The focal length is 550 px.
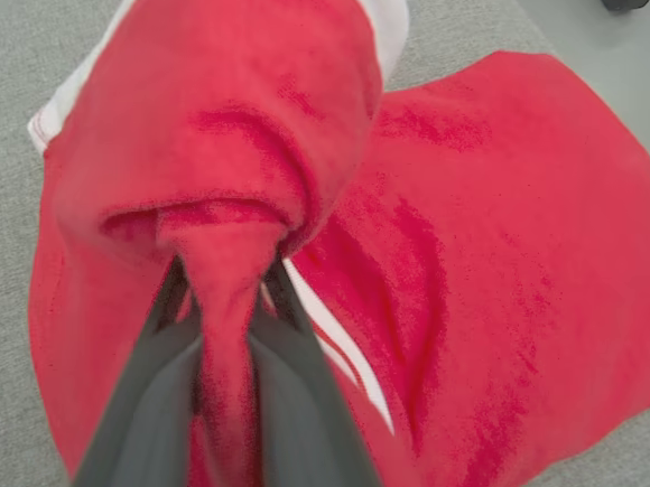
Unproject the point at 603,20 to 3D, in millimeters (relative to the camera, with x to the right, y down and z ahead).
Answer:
(388, -316, 848)

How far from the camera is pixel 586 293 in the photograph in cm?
22.9

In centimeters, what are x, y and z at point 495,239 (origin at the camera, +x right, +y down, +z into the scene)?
(6.3, -0.2, 22.7)

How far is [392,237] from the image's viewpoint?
0.711 ft

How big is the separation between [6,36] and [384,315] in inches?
9.58

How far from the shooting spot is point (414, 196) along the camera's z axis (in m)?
0.23

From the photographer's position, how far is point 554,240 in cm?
23.3

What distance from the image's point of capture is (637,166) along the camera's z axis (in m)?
0.27

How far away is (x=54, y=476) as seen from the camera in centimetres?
19.4

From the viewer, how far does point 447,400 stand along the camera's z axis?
0.671ft

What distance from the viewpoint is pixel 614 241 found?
24.1 cm

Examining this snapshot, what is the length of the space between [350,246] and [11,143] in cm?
16.5

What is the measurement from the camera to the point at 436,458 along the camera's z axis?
198mm

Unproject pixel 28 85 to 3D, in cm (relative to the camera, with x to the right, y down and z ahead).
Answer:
(-14.8, -8.0, 25.2)

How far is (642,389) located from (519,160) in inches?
3.79

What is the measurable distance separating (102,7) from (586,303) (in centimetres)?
26.9

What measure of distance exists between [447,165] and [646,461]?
0.13m

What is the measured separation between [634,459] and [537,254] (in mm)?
87
